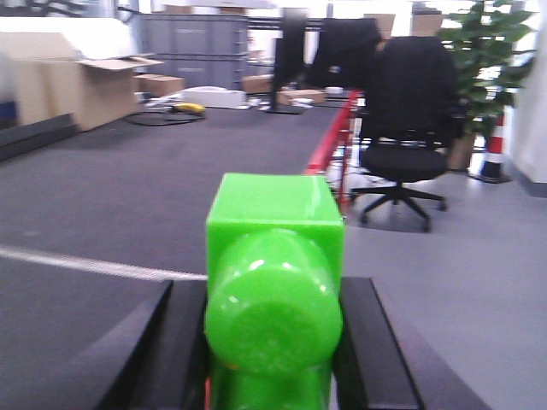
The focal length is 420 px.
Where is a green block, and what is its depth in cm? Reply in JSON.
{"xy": [276, 256], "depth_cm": 8.8}
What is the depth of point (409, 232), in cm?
300.7
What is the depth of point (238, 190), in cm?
11.9
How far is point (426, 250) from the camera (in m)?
2.76
